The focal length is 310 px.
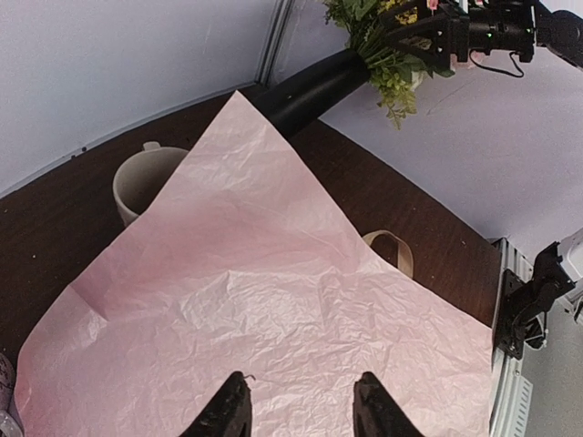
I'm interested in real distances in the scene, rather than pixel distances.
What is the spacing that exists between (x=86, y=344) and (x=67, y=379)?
0.044 m

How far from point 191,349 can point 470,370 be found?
379 millimetres

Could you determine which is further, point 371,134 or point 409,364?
point 371,134

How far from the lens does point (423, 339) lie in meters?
0.381

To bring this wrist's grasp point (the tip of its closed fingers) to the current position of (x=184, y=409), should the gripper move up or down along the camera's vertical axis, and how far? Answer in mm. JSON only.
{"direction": "down", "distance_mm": 125}

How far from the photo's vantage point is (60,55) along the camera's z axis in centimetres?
29.5

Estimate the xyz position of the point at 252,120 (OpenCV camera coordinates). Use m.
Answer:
(-0.036, -0.084, 0.229)

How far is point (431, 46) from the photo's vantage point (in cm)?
29.5

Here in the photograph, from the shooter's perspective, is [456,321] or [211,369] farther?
[456,321]

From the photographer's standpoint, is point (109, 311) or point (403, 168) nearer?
point (109, 311)

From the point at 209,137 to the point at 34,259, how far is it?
29.5 cm

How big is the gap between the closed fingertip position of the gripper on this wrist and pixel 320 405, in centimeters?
24.2

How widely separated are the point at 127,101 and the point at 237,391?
1.816 feet

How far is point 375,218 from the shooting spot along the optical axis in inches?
20.04

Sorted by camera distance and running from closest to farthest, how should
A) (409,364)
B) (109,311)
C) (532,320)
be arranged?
(109,311)
(409,364)
(532,320)

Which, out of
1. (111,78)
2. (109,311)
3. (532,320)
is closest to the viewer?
(109,311)

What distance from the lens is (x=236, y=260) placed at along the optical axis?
1.035 ft

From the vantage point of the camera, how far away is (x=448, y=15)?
0.840 ft

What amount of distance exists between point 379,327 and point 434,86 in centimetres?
48.1

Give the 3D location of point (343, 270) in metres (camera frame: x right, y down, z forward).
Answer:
(0.058, 0.056, 0.395)

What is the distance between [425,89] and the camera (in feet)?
1.814

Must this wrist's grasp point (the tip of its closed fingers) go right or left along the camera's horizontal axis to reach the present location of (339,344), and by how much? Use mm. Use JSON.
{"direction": "right", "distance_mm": 46}

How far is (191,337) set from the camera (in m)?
0.299

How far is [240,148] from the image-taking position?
231 mm

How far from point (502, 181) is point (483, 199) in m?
0.064

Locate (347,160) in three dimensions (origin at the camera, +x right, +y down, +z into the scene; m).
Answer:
(0.096, -0.133, 0.594)

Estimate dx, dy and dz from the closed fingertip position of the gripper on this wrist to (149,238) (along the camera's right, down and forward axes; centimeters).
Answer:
(-12.0, -4.4, 13.3)
